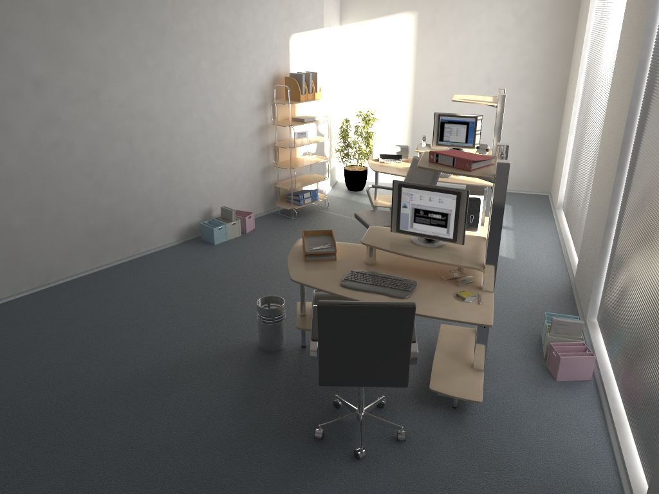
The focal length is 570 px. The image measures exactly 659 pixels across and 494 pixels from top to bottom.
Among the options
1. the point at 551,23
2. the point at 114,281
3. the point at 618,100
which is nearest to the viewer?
the point at 618,100

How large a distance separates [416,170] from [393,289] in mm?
2135

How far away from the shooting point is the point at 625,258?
12.8 ft

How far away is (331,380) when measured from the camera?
3092mm

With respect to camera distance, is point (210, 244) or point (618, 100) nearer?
point (618, 100)

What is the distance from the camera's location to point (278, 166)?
6766 millimetres

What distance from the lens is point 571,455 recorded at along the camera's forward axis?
10.8 feet

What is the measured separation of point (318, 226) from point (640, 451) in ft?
14.0

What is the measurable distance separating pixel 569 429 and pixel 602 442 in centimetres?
19

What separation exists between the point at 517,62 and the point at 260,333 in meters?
5.19

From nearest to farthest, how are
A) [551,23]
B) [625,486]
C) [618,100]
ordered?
1. [625,486]
2. [618,100]
3. [551,23]

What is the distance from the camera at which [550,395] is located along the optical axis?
12.5ft

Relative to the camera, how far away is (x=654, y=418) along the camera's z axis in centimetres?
300

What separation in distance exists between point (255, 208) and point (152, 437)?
12.7ft

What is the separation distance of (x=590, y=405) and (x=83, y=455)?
124 inches

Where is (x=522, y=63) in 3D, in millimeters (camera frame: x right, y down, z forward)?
(2467, -2352, 7306)

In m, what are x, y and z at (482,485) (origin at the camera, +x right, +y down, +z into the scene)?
(0.83, 1.29, 3.09)

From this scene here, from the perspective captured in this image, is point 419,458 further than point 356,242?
No

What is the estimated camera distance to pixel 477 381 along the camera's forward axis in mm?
3726

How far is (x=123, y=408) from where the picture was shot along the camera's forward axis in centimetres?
369

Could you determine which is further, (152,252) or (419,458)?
(152,252)

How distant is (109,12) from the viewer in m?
5.04

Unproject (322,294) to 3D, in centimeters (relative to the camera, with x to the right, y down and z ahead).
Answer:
(-5, 35, 420)
